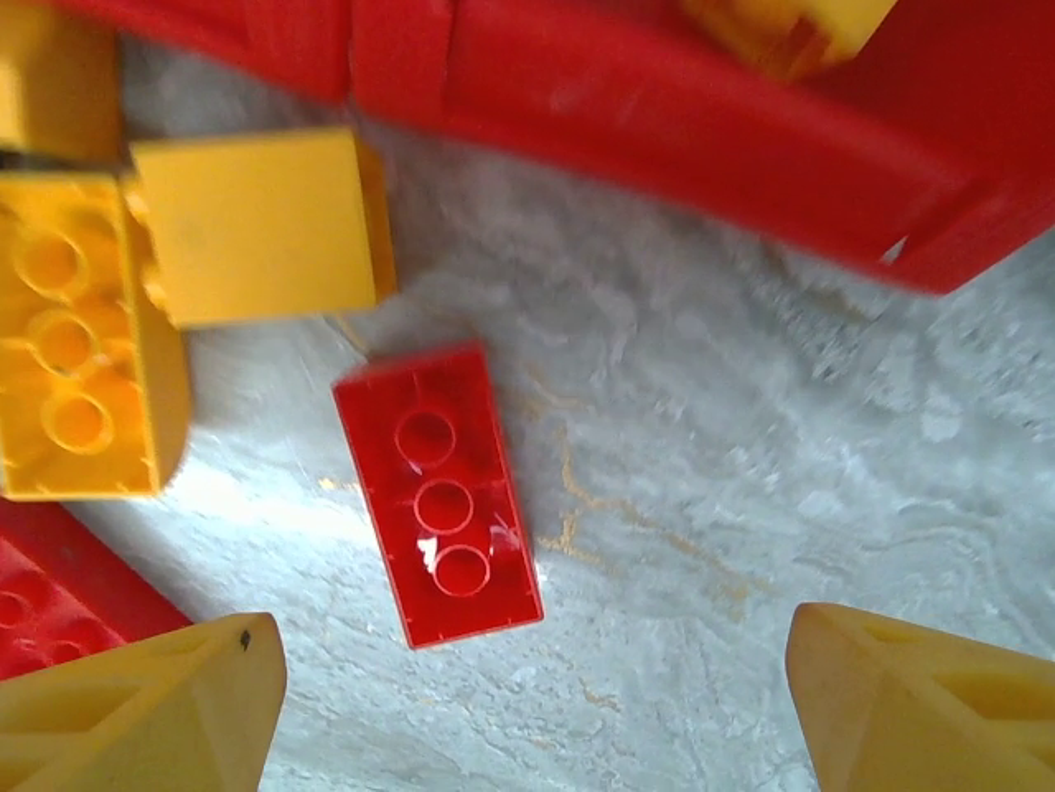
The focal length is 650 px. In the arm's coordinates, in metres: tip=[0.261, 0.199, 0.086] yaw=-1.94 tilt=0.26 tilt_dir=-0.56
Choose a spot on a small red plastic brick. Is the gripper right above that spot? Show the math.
Small red plastic brick: at (437, 492)
Going straight down, the gripper lands at: (522, 511)
Offset right in the image: about -0.018 m
Offset up in the image: about 0.006 m
Image right, in the arm's axes = (cos(yaw), sin(yaw)) = (cos(-1.94), sin(-1.94)) = (-0.361, -0.933)
Image up, in the arm's axes = (-sin(yaw), cos(yaw)) = (0.933, -0.361)
Move = offset right * image right + offset up * image up = -0.018 * (-0.361, -0.933) + 0.006 * (0.933, -0.361) = (0.012, 0.015) m
Target = tip + move = (0.261, 0.199) + (0.012, 0.015) = (0.273, 0.214) m
Length of the move = sqrt(0.012^2 + 0.015^2) = 0.019 m
Lined up (within 0.02 m)? 0.019 < 0.02, so yes
